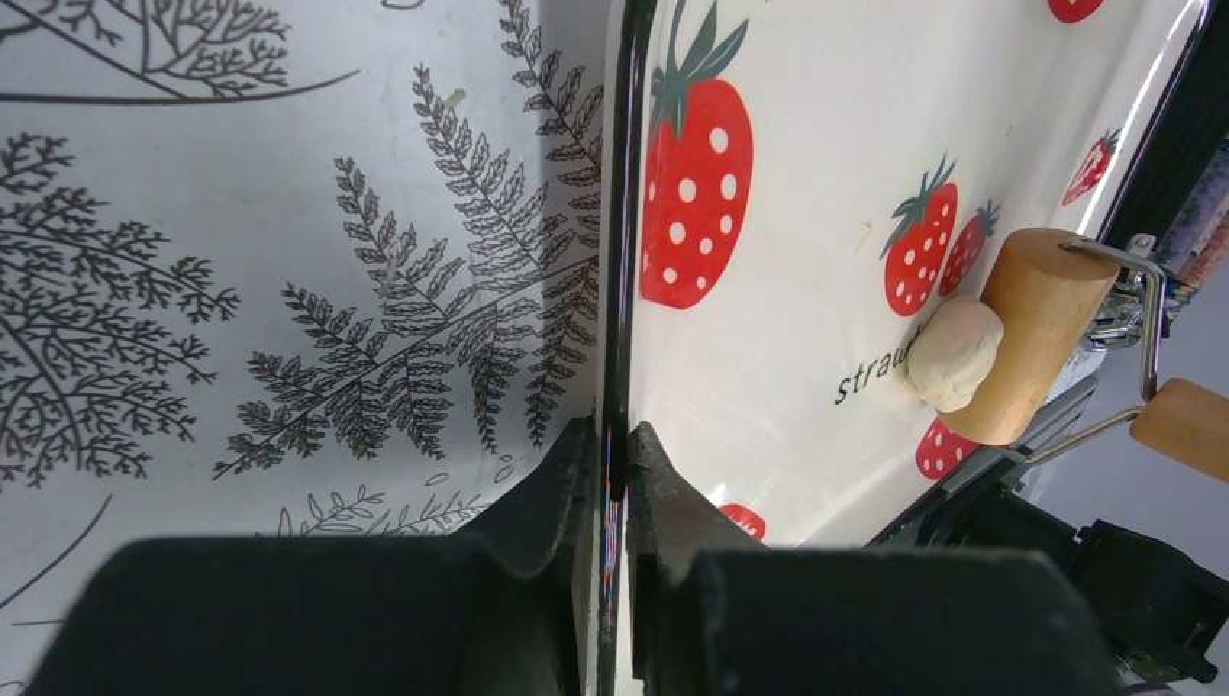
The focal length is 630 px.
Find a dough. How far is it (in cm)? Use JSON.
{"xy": [950, 361], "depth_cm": 25.1}
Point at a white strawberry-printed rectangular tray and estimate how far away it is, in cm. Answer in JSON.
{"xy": [873, 134], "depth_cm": 17.4}
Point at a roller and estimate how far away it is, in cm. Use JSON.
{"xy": [1055, 268], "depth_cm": 23.2}
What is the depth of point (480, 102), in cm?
10.1
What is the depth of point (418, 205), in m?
0.102
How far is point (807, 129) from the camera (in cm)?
15.4
